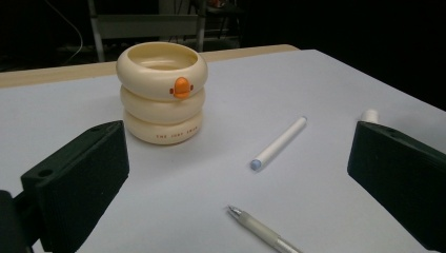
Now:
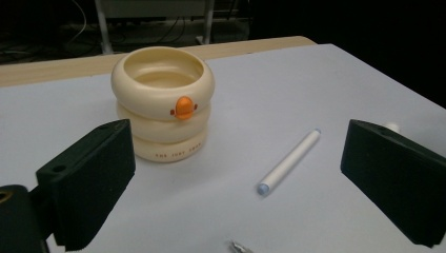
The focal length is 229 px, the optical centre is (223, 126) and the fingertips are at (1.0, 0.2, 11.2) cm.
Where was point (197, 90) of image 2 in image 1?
[192, 73]
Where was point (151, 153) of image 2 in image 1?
[152, 134]
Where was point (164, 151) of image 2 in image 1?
[164, 132]
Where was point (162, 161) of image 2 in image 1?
[162, 144]
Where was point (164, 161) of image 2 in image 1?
[164, 144]
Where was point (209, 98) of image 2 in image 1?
[204, 82]
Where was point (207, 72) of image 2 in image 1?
[201, 60]
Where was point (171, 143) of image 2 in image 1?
[171, 125]
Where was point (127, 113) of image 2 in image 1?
[130, 95]
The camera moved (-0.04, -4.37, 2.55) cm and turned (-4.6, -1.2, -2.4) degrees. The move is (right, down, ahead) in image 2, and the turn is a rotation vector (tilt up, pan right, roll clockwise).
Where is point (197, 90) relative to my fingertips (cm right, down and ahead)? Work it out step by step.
In image 1: (192, 73)
Lens distortion: small
With the camera's turn undone = (192, 73) rotated by (4.6, 1.2, 2.4) degrees = (199, 52)
Parallax in y = 52 - 90 = -38 px
Pixels from centre = 52 - 126 = -74 px
Depth = (focal length · move down - pixels from centre · move ahead) / parallax = (229 · (-4.37) - (-74) · 2.55) / (-38) = (-1000.73 - (-188.7)) / (-38) = -812.03 / (-38) = 21.4 cm
Right of the camera = (x - centre x) · depth / focal length = (197 - 223) · 21.4 / 229 = -2.4 cm
Down from the camera = (y - centre y) · depth / focal length = (90 - 126) · 21.4 / 229 = -3.4 cm
Offset = (right, down, depth) - fingertips = (-2.4, -3.4, 21.4) - (1.0, 0.2, 11.2) = (-3.4, -3.6, 10.2) cm
If I closed now, would that point be between the fingertips? no
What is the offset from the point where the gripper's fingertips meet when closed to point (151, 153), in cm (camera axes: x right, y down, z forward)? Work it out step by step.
In image 1: (152, 134)
Lens distortion: small
With the camera's turn undone = (152, 134) rotated by (4.6, 1.2, 2.4) degrees = (157, 113)
Parallax in y = 113 - 153 = -40 px
Pixels from centre = 113 - 126 = -13 px
Depth = (focal length · move down - pixels from centre · move ahead) / parallax = (229 · (-4.37) - (-13) · 2.55) / (-40) = (-1000.73 - (-33.15)) / (-40) = -967.58 / (-40) = 24.2 cm
Right of the camera = (x - centre x) · depth / focal length = (151 - 223) · 24.2 / 229 = -7.6 cm
Down from the camera = (y - centre y) · depth / focal length = (153 - 126) · 24.2 / 229 = 2.9 cm
Offset = (right, down, depth) - fingertips = (-7.6, 2.9, 24.2) - (1.0, 0.2, 11.2) = (-8.6, 2.7, 13.0) cm
If I closed now, would that point be between the fingertips? no
